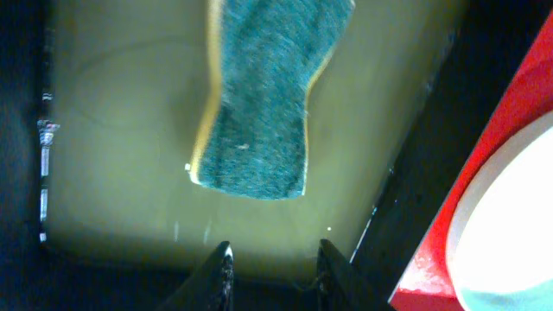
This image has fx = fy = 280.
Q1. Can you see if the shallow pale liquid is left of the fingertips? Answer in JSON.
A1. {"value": true}

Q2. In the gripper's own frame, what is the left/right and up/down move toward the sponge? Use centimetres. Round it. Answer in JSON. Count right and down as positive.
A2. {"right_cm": 0, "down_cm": -7}

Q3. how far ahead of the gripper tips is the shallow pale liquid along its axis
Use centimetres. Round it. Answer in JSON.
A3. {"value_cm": 5}

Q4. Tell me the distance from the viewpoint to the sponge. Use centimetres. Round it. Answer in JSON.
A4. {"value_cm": 10}

